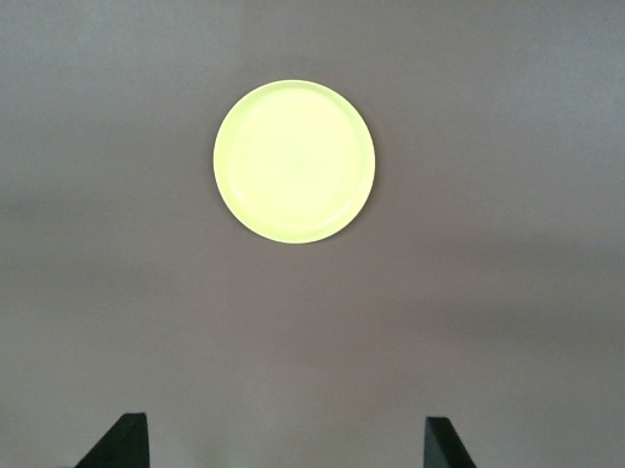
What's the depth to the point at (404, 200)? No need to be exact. Depth: 56 cm.
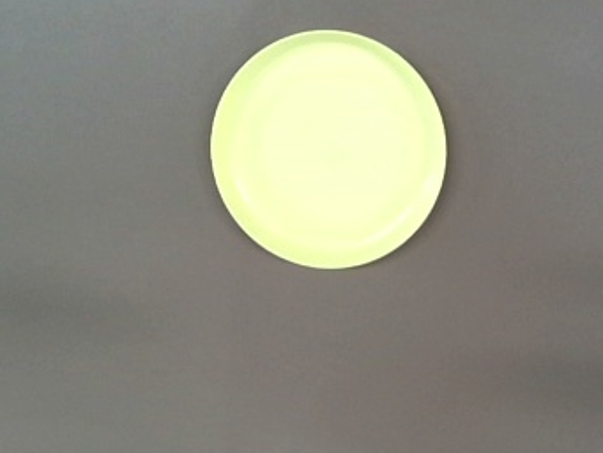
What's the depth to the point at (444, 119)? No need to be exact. Depth: 54 cm.
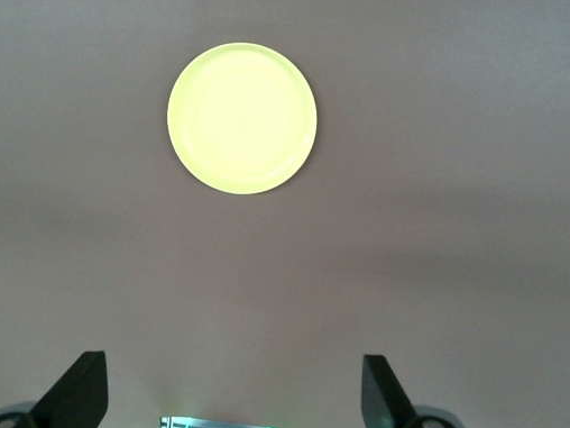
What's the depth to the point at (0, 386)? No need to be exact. Depth: 68 cm.
